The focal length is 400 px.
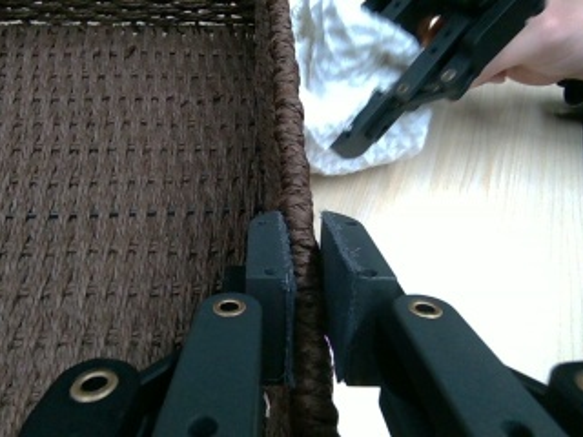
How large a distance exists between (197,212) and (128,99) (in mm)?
109

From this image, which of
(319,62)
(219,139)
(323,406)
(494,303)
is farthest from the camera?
(219,139)

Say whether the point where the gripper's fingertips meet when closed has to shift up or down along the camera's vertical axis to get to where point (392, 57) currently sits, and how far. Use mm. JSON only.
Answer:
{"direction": "up", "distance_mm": 93}

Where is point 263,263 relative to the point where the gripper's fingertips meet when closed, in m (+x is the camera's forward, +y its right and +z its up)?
(-0.031, -0.009, -0.002)

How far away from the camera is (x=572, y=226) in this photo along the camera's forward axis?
274mm

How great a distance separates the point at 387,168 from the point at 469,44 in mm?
102

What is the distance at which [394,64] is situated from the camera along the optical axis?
21.5 cm

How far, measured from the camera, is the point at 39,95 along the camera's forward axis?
26.7cm

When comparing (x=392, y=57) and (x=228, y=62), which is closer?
(x=392, y=57)

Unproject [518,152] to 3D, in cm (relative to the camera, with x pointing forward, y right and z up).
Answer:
(30.8, 17.1, 5.0)

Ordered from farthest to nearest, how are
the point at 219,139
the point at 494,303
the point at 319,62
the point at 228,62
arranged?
1. the point at 228,62
2. the point at 219,139
3. the point at 494,303
4. the point at 319,62

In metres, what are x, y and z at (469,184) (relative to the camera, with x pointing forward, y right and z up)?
(0.283, 0.123, 0.024)

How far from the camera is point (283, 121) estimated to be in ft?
0.456

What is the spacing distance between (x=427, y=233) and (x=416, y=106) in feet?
0.267

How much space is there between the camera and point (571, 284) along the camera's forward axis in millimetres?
248

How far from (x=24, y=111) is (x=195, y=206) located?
0.474 ft

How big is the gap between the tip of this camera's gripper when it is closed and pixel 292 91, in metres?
0.067

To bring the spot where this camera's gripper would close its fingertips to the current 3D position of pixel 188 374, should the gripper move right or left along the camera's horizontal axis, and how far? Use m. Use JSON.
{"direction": "left", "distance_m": 0.017}

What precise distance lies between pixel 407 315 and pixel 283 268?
0.025 metres

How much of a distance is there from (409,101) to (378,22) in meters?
0.043

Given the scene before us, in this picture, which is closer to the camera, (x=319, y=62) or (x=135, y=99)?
(x=319, y=62)

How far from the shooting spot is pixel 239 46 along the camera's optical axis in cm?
31.2

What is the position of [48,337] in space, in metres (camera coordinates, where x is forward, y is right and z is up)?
(0.187, -0.120, -0.059)

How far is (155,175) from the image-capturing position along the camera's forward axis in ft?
0.795

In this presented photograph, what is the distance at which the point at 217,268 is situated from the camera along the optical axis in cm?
21.4

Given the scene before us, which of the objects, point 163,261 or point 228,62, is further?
point 228,62

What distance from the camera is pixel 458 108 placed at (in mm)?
329
